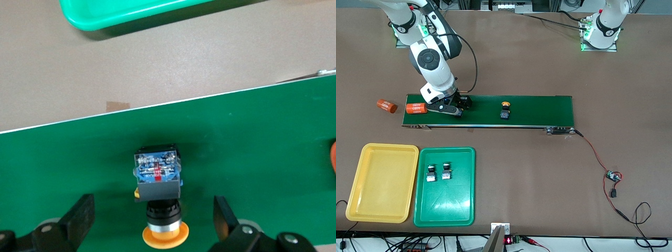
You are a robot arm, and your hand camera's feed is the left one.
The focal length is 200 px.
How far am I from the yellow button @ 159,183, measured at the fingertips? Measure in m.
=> 0.024 m.
